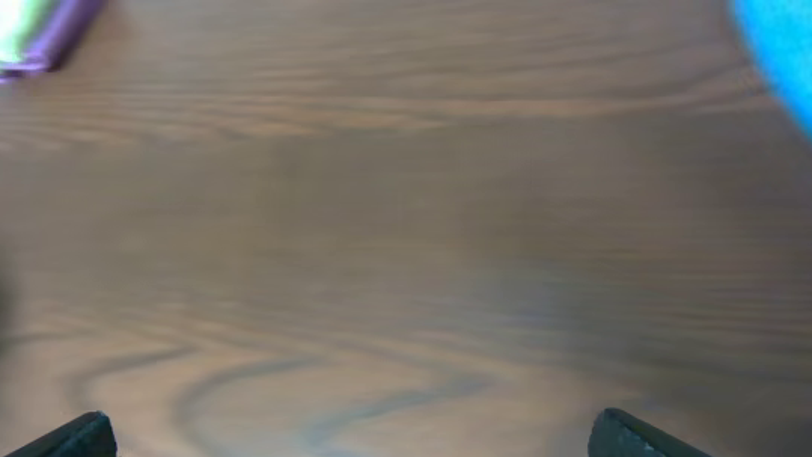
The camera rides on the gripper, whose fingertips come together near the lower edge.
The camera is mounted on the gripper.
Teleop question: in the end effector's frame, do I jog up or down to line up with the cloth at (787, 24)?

Up

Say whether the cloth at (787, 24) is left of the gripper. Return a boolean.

False

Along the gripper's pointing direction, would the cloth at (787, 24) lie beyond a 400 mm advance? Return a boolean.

False

